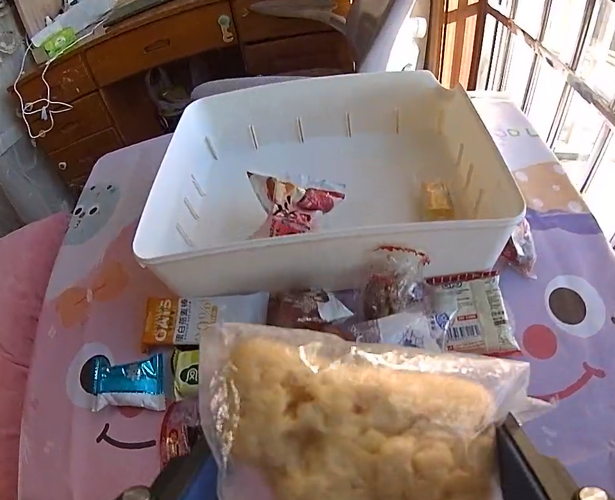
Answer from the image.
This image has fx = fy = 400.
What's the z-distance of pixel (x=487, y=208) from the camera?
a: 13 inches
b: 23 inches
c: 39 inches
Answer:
a
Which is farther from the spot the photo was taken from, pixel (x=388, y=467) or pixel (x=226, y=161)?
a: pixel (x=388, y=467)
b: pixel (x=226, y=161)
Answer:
b
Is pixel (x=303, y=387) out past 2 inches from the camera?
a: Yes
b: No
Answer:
a
